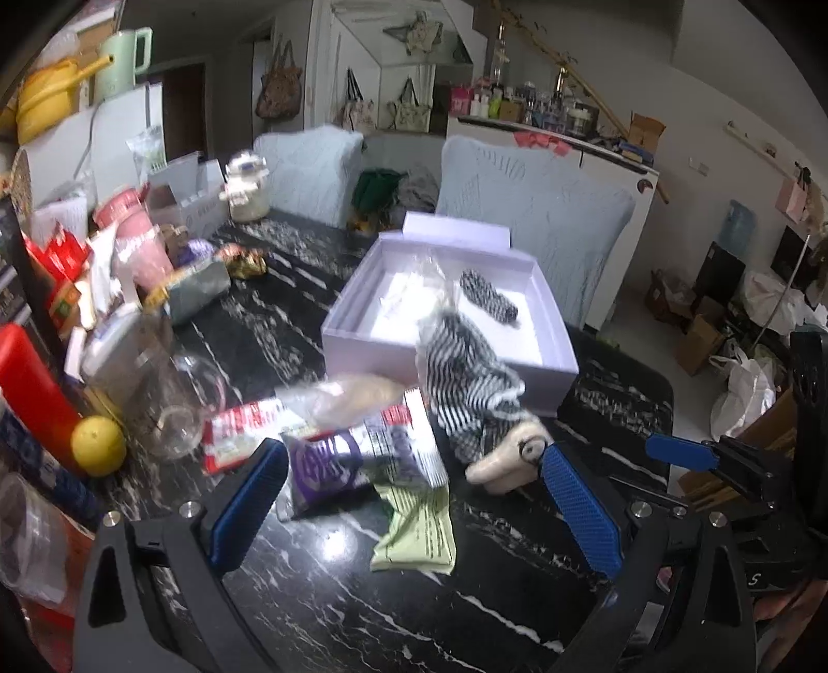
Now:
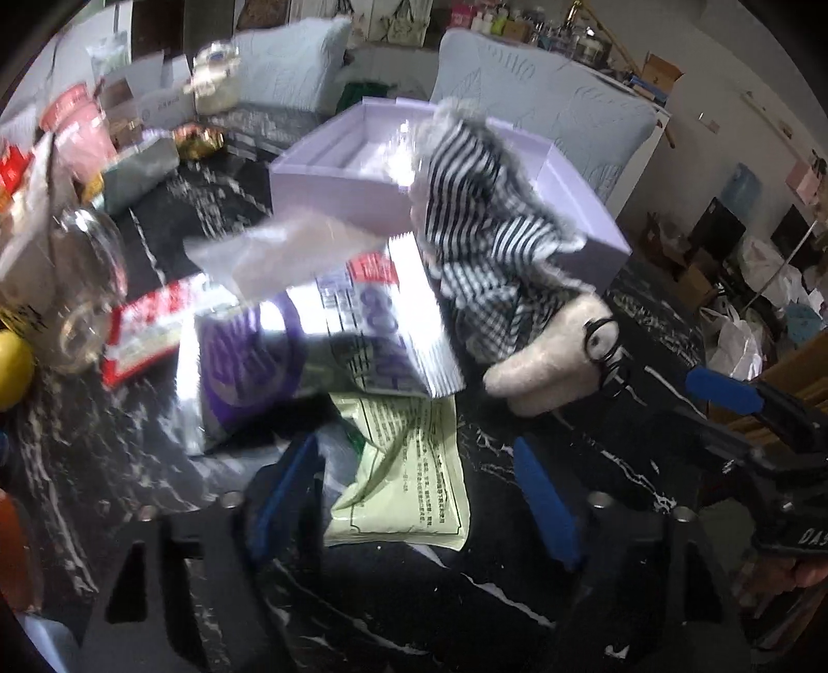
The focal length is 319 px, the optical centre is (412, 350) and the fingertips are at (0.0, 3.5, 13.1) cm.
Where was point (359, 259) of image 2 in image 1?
[388, 409]
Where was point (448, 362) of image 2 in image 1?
[440, 468]
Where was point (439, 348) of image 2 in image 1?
[435, 460]
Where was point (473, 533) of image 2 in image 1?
[458, 564]
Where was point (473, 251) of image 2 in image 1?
[455, 399]
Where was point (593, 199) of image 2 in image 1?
[561, 322]
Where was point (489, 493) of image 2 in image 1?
[470, 540]
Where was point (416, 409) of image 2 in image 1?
[424, 492]
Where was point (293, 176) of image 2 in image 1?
[336, 338]
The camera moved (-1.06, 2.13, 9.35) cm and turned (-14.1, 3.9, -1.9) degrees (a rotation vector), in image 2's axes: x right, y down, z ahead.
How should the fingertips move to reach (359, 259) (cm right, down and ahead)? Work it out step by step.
Same point in image 1: (388, 409)
Lens distortion: small
Without the rotation = (388, 409) rotated by (14.1, -3.9, 1.9) degrees = (366, 329)
Parallax in y = 329 − 259 = 70 px
Pixels from centre = 329 − 350 = -21 px
Depth = (focal length × move down − pixels from centre × move ahead) / parallax = (319 × 2.13 − (-21) × 9.35) / 70 = (679.47 − (-196.35)) / 70 = 875.82 / 70 = 12.5 cm
Right of the camera ≈ -2.2 cm
Down from the camera ≈ -3.7 cm
Offset = (right, down, depth) − fingertips = (-2.2, -3.7, 12.5) − (0.0, 3.5, 13.1) = (-2.2, -7.2, -0.6) cm
If I closed now, would that point be between the fingertips? no
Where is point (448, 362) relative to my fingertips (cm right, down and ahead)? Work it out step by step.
Same point in image 1: (440, 468)
Lens distortion: small
Without the rotation = (440, 468) rotated by (14.1, -3.9, 1.9) degrees = (415, 385)
Parallax in x = 415 − 448 = -33 px
Pixels from centre = 415 − 412 = 3 px
Depth = (focal length × move right − pixels from centre × move ahead) / parallax = (319 × (-1.06) − 3 × 9.35) / (-33) = (-338.14 − 28.05) / (-33) = -366.19 / (-33) = 11.1 cm
Right of the camera = (x − centre x) × depth / focal length = (448 − 412) × 11.1 / 319 = 1.3 cm
Down from the camera = (y − centre y) × depth / focal length = (362 − 350) × 11.1 / 319 = 0.4 cm
Offset = (right, down, depth) − fingertips = (1.3, 0.4, 11.1) − (0.0, 3.5, 13.1) = (1.3, -3.1, -2.0) cm
If I closed now, would that point be between the fingertips? no
